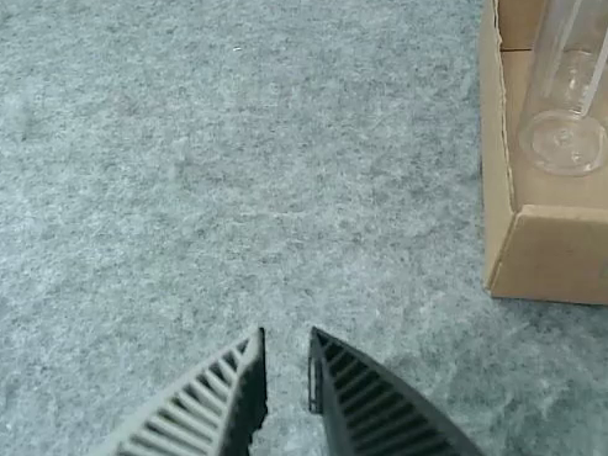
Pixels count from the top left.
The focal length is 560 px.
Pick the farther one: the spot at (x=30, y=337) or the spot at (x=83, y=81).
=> the spot at (x=83, y=81)
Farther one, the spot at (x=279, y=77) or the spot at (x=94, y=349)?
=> the spot at (x=279, y=77)
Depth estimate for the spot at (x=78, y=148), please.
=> 29.7 centimeters
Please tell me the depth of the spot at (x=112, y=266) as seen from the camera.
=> 24.8 centimeters
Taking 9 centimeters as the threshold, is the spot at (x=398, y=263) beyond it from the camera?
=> yes
